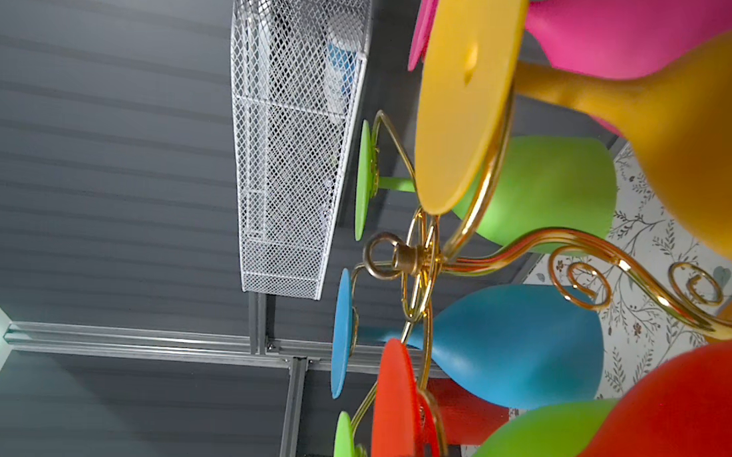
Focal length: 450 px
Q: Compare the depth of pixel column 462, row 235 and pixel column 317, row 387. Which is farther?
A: pixel column 317, row 387
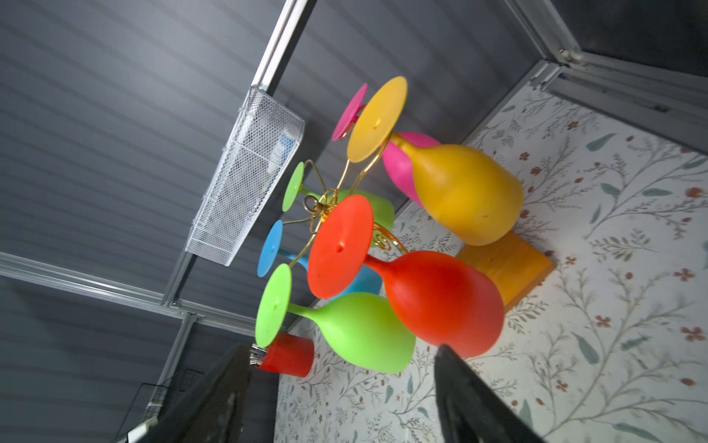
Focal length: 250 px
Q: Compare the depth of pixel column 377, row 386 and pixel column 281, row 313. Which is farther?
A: pixel column 377, row 386
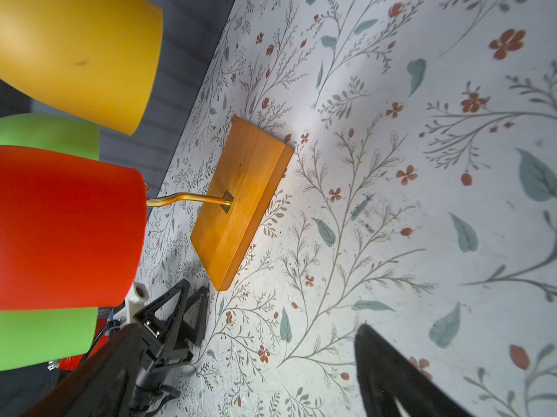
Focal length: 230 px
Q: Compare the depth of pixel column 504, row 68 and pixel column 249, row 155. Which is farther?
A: pixel column 249, row 155
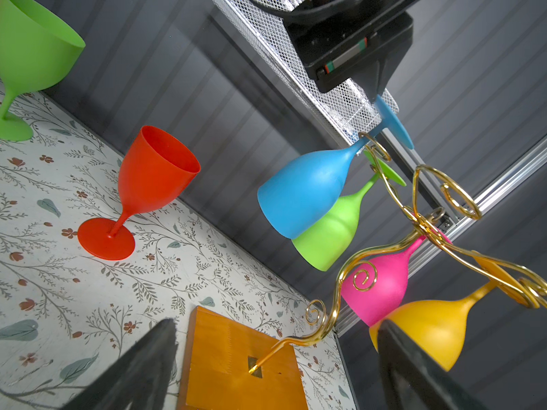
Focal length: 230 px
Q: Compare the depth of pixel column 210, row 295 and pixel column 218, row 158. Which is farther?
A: pixel column 218, row 158
